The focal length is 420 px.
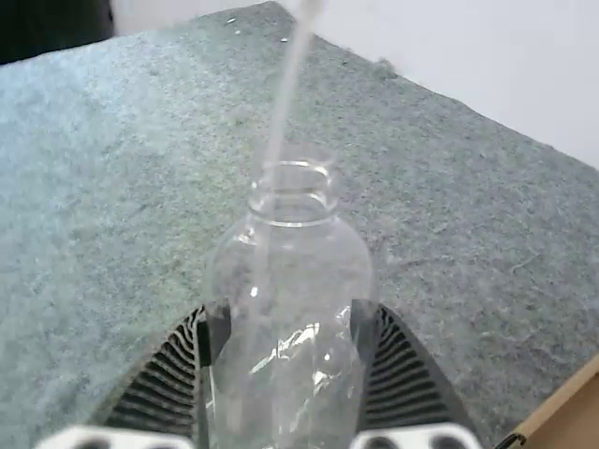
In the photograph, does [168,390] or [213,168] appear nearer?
[168,390]

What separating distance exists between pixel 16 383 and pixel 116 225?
117 millimetres

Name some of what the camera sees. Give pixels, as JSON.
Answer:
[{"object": "clear plastic bottle", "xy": [285, 271]}]

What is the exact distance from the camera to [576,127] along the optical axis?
37.7 cm

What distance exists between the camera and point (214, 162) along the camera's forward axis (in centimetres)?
35.7

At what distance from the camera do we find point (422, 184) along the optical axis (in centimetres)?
34.1

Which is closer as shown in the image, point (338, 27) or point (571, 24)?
point (571, 24)

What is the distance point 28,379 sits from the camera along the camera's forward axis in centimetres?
23.3

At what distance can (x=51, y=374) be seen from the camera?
0.236 metres

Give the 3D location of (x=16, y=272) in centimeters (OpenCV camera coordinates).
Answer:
(-18.1, 3.3, 27.7)

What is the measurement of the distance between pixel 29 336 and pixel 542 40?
1.475 ft

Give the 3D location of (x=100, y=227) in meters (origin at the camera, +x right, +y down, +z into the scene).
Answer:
(-0.139, 0.005, 0.305)

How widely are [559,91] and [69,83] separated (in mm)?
463

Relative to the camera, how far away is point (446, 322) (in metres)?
0.263

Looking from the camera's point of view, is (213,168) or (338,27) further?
(338,27)

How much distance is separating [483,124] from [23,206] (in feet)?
1.271

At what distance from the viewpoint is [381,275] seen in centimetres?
28.3

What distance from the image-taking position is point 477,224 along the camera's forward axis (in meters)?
0.313
